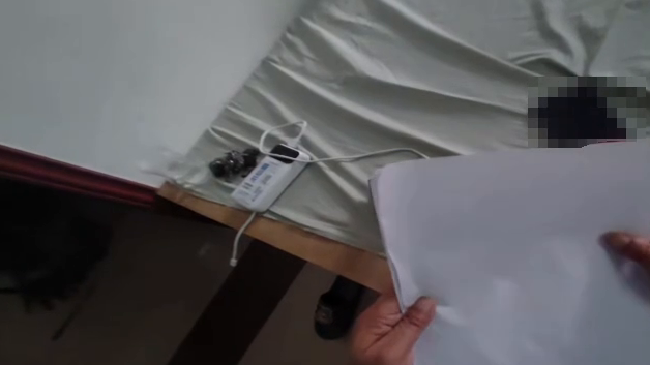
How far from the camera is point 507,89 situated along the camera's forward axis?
0.438 metres

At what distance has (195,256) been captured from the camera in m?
1.600

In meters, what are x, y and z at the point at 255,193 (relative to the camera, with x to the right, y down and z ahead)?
(-0.104, 0.026, 0.602)

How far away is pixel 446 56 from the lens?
0.544 meters

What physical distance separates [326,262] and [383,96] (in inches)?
14.25

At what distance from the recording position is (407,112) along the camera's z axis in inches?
20.63

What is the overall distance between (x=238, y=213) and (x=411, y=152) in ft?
1.119

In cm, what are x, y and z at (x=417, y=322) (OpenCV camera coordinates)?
(6.5, 14.1, 22.6)

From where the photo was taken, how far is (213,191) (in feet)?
2.401

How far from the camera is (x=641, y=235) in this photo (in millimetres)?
179

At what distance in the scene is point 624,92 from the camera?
0.331 metres

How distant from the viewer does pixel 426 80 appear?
536 mm

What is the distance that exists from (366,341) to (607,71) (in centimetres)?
49.8

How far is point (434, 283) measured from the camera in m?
0.236

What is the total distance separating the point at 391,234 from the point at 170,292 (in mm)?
1646

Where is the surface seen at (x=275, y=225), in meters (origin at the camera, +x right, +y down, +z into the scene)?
(-0.076, 0.094, 0.577)
